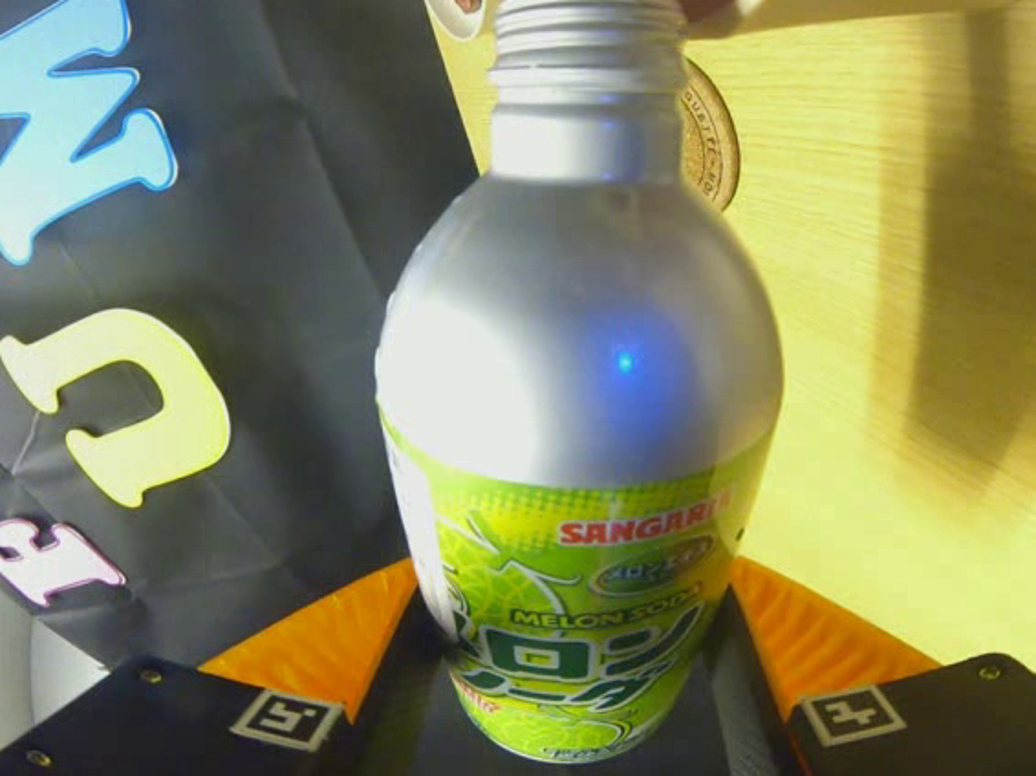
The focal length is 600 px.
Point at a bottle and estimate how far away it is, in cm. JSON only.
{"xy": [577, 348], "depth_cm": 7.2}
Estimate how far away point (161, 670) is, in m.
0.067
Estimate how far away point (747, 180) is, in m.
0.259
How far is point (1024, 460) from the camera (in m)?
0.180
